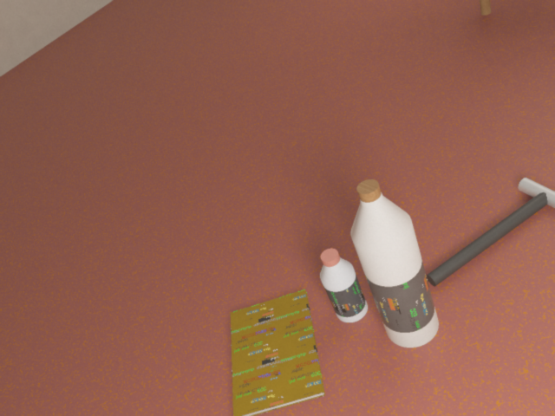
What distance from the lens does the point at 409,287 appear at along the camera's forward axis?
81.8 centimetres

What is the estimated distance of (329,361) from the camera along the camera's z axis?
0.940 m

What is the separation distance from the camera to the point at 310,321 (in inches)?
39.59

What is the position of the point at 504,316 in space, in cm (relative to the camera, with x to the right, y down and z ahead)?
(36.2, 17.4, 89.0)

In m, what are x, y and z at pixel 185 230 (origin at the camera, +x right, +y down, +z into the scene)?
(-0.226, 0.054, 1.363)

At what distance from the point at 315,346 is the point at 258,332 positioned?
12.0 cm

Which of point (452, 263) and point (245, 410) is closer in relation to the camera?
point (245, 410)

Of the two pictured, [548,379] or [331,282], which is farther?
[331,282]

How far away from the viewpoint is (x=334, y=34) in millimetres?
1916

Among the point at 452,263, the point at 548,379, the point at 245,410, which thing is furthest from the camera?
the point at 452,263

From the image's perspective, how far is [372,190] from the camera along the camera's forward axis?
742 mm

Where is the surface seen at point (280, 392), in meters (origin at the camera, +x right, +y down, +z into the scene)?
(0.005, 0.303, 0.917)

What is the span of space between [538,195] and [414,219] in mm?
229

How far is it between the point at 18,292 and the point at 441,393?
107.0 cm

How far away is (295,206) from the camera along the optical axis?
1.283m

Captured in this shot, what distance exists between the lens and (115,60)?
8.262 feet

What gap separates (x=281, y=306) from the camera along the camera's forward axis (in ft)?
3.466

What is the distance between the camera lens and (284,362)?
95.8 centimetres

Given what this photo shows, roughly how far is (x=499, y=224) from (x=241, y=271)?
518mm

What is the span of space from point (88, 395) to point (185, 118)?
3.290ft

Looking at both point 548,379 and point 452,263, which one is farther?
point 452,263

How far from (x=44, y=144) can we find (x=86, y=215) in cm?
64.3

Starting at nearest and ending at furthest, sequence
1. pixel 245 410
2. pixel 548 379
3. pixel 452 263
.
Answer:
1. pixel 548 379
2. pixel 245 410
3. pixel 452 263
